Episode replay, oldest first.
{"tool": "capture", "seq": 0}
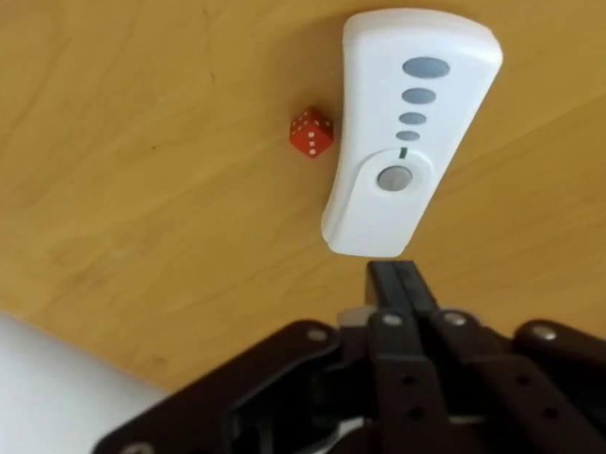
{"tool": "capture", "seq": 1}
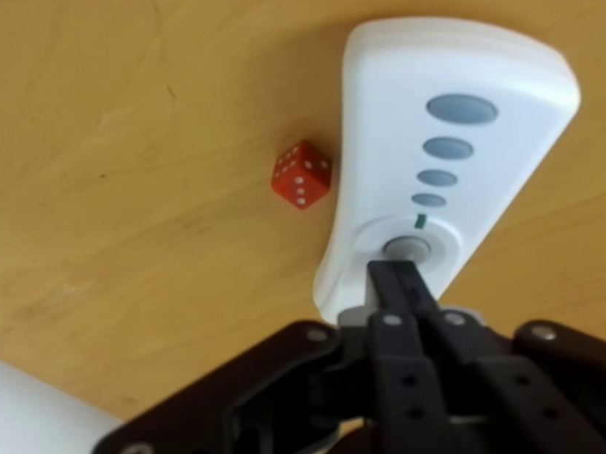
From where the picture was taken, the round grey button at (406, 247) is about 17.0 centimeters away.
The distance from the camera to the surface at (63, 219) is 23.1 centimeters.
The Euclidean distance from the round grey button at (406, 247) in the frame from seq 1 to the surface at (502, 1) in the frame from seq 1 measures 7.4 centimeters.
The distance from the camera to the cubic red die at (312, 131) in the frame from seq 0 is 24.6 centimeters.
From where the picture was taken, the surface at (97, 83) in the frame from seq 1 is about 17.6 centimeters away.
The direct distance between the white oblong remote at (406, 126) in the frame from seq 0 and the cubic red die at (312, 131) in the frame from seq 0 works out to 4.6 centimeters.
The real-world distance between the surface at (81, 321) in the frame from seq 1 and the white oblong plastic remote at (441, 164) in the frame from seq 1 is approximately 23.0 centimeters.
